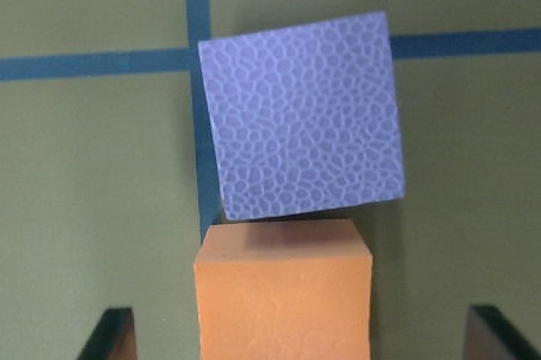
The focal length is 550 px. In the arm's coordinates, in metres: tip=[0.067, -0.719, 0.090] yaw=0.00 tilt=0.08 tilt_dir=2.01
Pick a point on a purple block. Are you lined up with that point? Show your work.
Purple block: pixel (301, 96)
Going straight down, the gripper lands at: (297, 288)
Offset right in the picture ≈ 0.002 m
Offset up in the picture ≈ 0.065 m
Picture right, in the arm's axes = (cos(yaw), sin(yaw)) = (cos(0.00), sin(0.00)) = (1.000, 0.000)
Picture up, in the arm's axes = (-sin(yaw), cos(yaw)) = (0.000, 1.000)
Move = offset right * picture right + offset up * picture up = 0.002 * (1.000, 0.000) + 0.065 * (0.000, 1.000) = (0.002, 0.065) m
New position = tip + move = (0.067, -0.719) + (0.002, 0.065) = (0.069, -0.654) m
Distance to move = sqrt(0.002^2 + 0.065^2) = 0.065 m
Lined up (within 0.02 m)? 0.065 >= 0.02, so no
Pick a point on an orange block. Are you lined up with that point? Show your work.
Orange block: pixel (282, 287)
Going straight down, the gripper lands at: (297, 288)
Offset right in the picture ≈ -0.005 m
Offset up in the picture ≈ 0.000 m
Picture right, in the arm's axes = (cos(yaw), sin(yaw)) = (cos(0.00), sin(0.00)) = (1.000, 0.000)
Picture up, in the arm's axes = (-sin(yaw), cos(yaw)) = (0.000, 1.000)
Move = offset right * picture right + offset up * picture up = -0.005 * (1.000, 0.000) + 0.000 * (0.000, 1.000) = (-0.005, 0.000) m
New position = tip + move = (0.067, -0.719) + (-0.005, 0.000) = (0.062, -0.719) m
Distance to move = sqrt((-0.005)^2 + 0.000^2) = 0.005 m
Lined up (within 0.02 m)? 0.005 < 0.02, so yes
